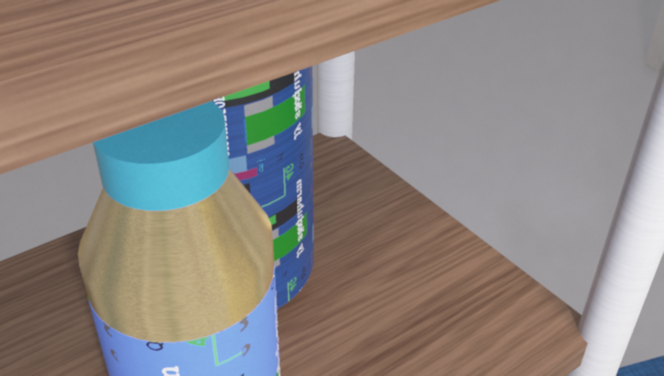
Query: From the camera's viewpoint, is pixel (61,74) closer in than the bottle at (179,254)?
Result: Yes.
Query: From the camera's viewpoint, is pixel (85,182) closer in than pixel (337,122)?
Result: No.
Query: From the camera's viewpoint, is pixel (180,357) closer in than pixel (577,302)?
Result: Yes.
